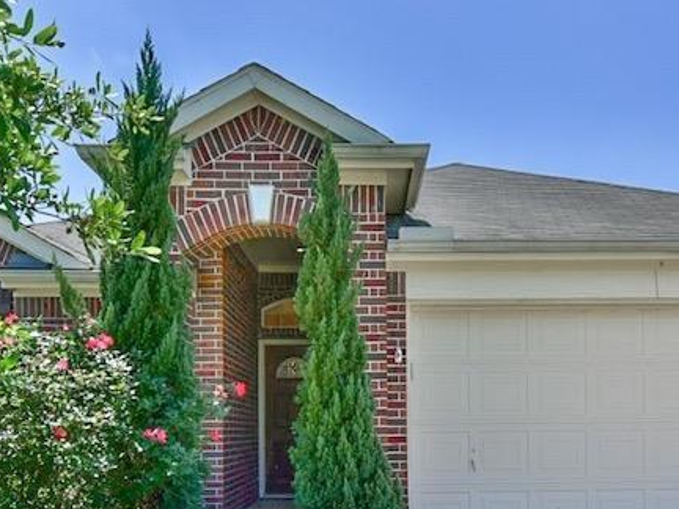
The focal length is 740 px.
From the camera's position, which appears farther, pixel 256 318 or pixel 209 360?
pixel 256 318

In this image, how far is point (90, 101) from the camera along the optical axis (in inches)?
179

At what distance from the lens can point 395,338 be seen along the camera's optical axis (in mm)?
7258

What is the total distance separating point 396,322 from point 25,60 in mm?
4360

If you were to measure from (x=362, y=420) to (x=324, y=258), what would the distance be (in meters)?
1.35

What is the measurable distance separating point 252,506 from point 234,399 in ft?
5.92

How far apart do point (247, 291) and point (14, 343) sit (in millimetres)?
5744

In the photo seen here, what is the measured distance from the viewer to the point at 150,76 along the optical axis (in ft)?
20.5

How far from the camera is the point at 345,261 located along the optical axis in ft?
20.1

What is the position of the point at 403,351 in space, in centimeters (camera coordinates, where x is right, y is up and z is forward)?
(64, -97, 724)

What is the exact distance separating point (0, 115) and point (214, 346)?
463 centimetres

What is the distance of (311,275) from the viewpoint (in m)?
6.10

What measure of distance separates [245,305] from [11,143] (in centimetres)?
612

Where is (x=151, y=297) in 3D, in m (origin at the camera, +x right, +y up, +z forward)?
(-1.46, -0.36, 5.92)

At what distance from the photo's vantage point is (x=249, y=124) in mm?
7402

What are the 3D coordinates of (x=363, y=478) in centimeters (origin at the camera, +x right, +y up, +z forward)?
(20, -179, 578)

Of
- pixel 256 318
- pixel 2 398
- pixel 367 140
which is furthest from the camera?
pixel 256 318

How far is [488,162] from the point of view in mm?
12054

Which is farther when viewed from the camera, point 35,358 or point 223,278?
point 223,278

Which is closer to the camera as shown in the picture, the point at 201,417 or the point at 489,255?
the point at 201,417

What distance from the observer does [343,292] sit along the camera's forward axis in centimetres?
607

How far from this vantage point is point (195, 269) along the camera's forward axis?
752 centimetres

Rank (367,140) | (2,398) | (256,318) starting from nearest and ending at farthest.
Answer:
(2,398), (367,140), (256,318)
